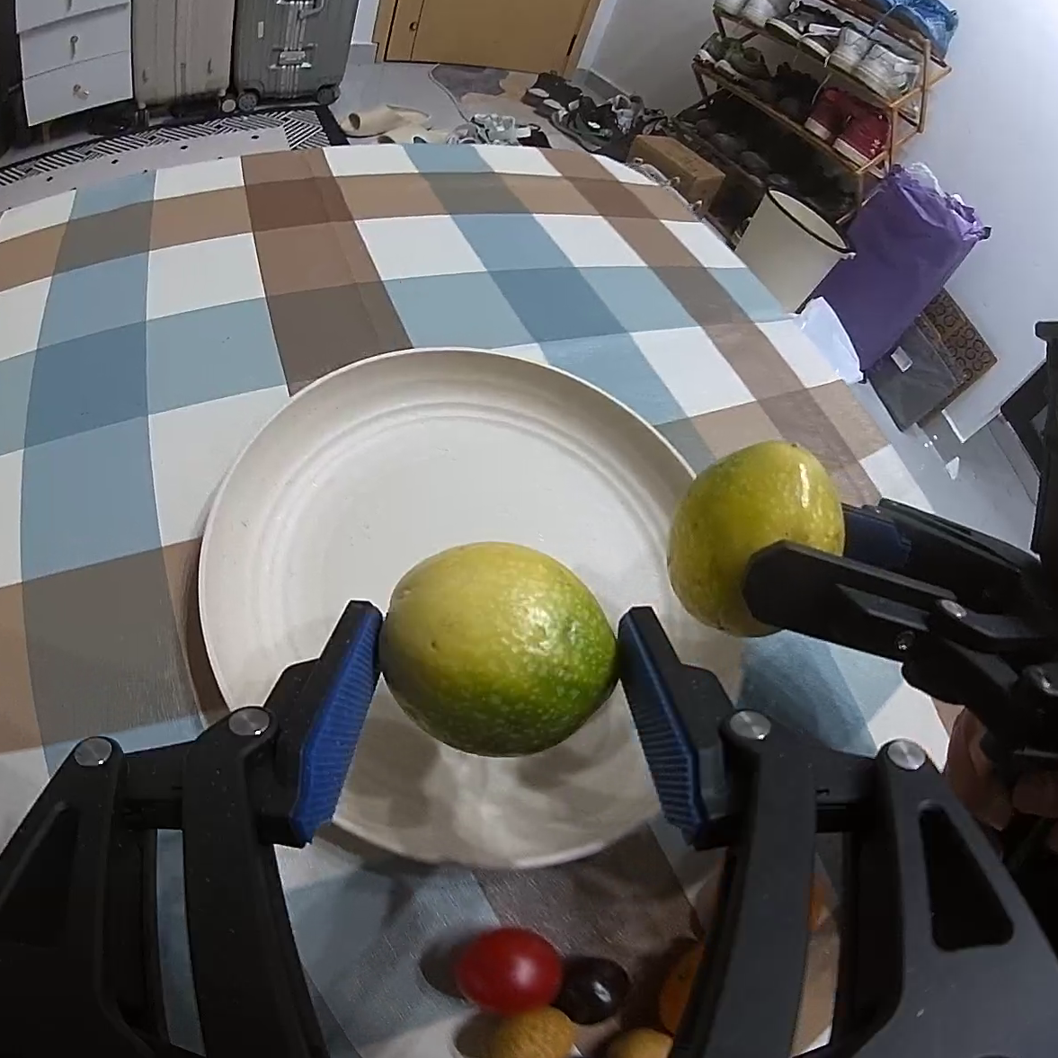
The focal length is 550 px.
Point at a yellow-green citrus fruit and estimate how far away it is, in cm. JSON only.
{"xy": [502, 645], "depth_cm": 9.9}
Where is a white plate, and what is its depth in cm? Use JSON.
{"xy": [417, 484], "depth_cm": 21.6}
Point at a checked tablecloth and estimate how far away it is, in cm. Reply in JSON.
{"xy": [65, 377], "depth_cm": 20.1}
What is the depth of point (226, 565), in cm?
16.2
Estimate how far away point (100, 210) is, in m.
0.268
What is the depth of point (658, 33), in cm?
165.9
